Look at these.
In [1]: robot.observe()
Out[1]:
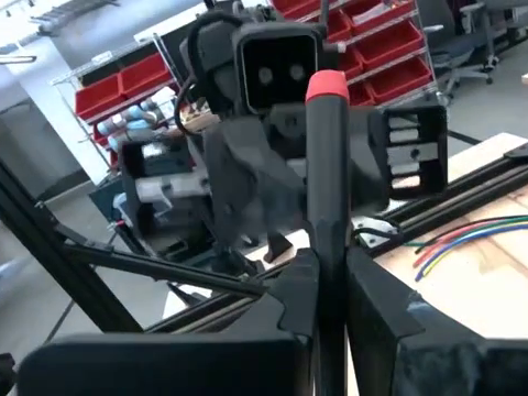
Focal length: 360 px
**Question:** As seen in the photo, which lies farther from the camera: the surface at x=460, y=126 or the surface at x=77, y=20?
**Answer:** surface at x=77, y=20

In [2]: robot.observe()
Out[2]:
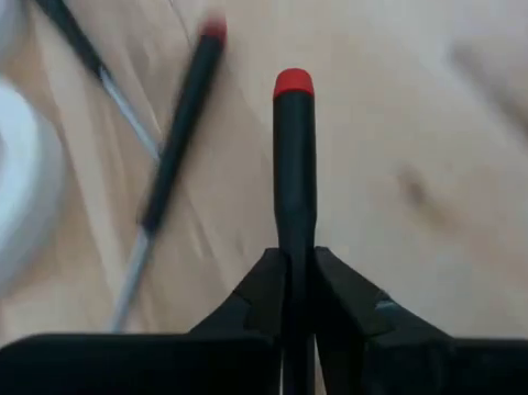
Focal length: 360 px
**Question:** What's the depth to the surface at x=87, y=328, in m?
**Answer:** 0.14

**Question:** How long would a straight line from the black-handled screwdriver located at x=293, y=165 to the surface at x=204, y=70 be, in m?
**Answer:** 0.08

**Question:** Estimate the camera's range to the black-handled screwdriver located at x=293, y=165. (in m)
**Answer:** 0.11

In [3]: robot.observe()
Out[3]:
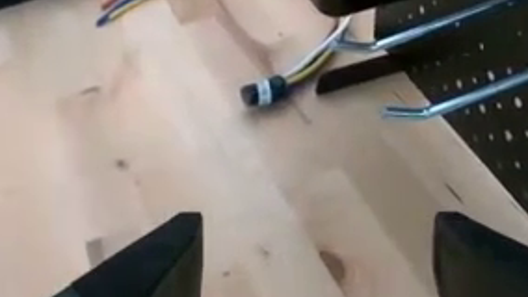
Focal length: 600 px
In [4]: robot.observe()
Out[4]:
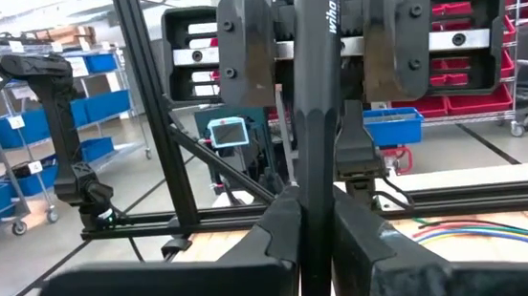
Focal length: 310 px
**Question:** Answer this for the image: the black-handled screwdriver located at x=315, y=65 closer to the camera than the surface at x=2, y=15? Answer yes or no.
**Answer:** yes

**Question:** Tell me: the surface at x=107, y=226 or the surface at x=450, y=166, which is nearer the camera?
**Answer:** surface at x=107, y=226

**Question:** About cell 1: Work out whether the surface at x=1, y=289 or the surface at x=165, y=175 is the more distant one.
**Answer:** surface at x=1, y=289

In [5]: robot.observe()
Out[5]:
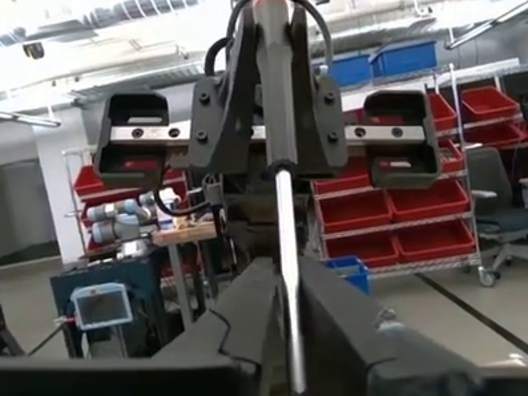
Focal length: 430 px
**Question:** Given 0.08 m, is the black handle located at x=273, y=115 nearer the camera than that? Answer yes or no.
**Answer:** no

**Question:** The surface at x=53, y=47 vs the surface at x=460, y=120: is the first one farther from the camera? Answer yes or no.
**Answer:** yes

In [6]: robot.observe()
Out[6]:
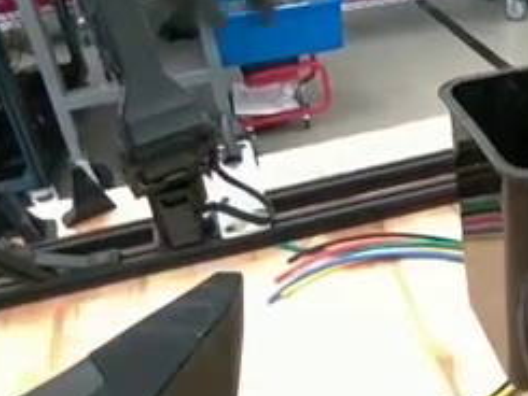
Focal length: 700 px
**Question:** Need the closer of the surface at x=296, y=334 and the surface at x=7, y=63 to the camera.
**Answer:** surface at x=296, y=334

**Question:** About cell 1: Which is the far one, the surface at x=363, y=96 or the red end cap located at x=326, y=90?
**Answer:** surface at x=363, y=96

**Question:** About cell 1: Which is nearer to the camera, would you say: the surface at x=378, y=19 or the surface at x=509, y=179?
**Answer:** surface at x=509, y=179

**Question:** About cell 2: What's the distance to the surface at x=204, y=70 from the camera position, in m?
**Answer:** 0.17

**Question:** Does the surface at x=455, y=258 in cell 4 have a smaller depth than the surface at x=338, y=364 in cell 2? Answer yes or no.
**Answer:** no

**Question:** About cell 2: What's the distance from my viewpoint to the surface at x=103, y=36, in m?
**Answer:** 0.19

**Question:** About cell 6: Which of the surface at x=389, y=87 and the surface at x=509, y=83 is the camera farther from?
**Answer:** surface at x=389, y=87

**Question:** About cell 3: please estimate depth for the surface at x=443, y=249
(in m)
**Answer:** 0.10

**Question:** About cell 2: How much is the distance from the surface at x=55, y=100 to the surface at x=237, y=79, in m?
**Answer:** 0.10

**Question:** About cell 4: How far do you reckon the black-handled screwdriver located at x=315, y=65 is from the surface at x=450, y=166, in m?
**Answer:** 2.95

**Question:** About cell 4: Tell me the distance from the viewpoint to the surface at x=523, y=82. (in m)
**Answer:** 2.95

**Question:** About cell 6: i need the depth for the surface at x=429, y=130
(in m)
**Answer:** 0.82

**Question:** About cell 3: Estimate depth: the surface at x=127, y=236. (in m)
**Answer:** 0.39

